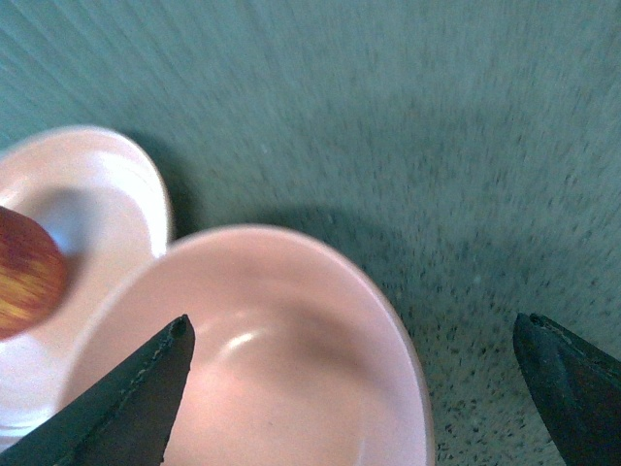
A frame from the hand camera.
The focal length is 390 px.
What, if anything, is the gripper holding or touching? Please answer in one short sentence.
The gripper does not appear to be holding anything, as its fingers are apart on either side of a bowl's rim.

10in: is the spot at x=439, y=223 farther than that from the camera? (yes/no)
no

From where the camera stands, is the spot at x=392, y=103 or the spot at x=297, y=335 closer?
The spot at x=297, y=335, I think.

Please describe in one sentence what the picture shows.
The picture shows the two black fingers of a gripper over a pale pink bowl on a dark grey-green surface, with a second pale dish holding a rounded reddish-orange object at the left.

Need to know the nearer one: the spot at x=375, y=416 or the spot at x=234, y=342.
The spot at x=375, y=416 sits closer.

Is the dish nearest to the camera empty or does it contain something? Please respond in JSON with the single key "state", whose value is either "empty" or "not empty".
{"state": "empty"}

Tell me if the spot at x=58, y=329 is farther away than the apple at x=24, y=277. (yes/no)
yes

